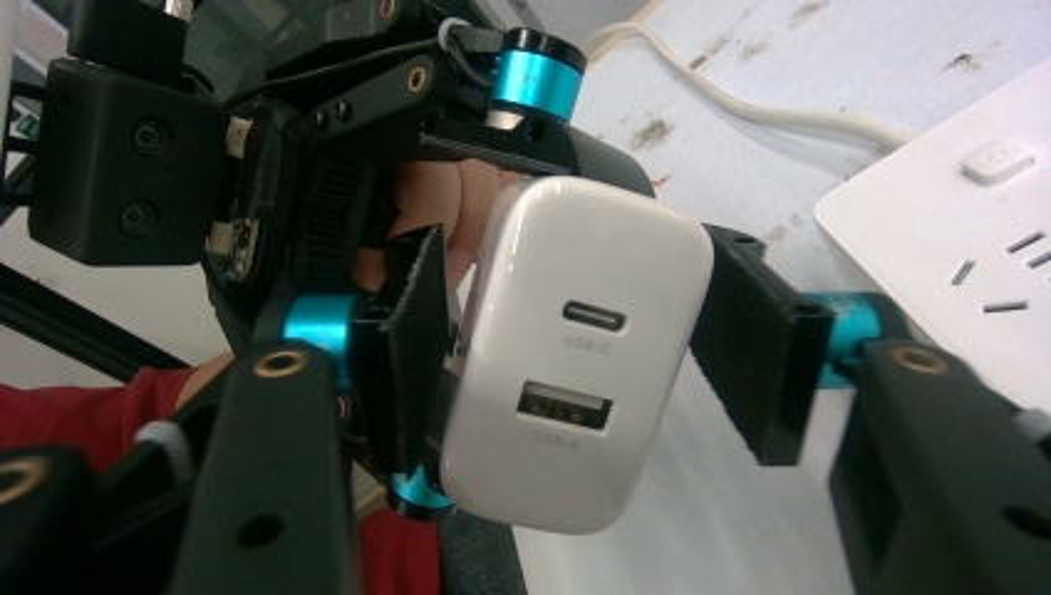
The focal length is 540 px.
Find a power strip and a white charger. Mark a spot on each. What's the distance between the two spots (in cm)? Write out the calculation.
Power strip: pixel (940, 216), depth ≈ 15.0 cm
White charger: pixel (593, 273), depth ≈ 8.6 cm
Gap across the image ≈ 10.8 cm
Depth gap = 15.0 - 8.6 = 6.4 cm
Distance = √(gap across the image² + depth gap²) = √(10.8² + 6.4²) = 12.6 cm
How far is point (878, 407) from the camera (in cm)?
6.8
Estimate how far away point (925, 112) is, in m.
0.213
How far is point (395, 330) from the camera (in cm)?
8.2
